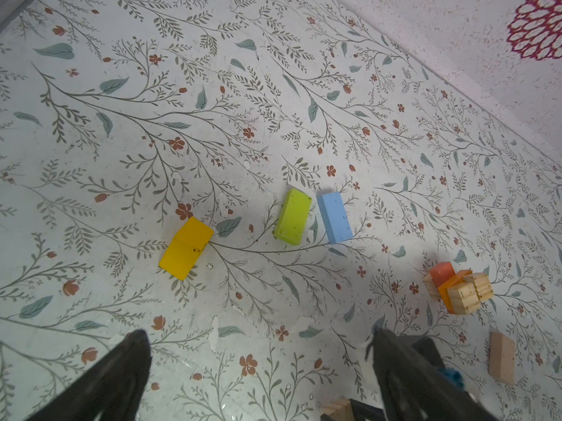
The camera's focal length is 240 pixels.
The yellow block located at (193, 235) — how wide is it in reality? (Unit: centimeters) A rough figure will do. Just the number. 3
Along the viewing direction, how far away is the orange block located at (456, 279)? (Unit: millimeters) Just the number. 315
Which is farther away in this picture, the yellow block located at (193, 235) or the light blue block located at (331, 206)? light blue block
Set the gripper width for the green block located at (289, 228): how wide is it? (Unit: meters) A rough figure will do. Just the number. 0.03
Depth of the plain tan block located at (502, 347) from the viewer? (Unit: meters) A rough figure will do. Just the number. 0.35
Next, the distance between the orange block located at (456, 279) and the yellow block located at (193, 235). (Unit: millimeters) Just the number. 342
